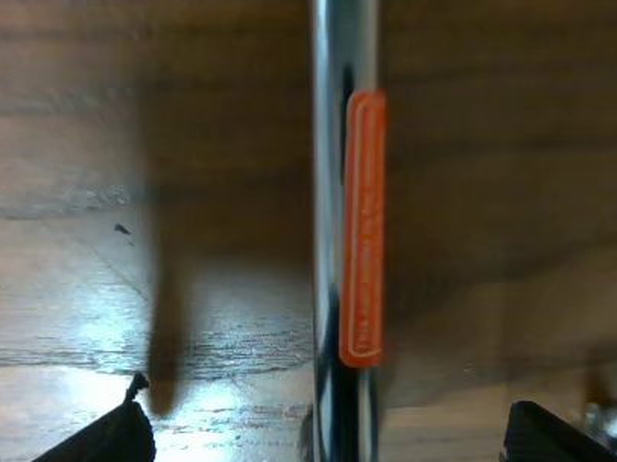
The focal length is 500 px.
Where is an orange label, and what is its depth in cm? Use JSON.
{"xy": [362, 294], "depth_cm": 6.3}
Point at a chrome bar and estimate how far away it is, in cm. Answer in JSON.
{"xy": [338, 439], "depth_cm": 6.8}
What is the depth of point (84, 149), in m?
0.084
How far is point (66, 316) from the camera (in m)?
0.094
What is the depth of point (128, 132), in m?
0.084
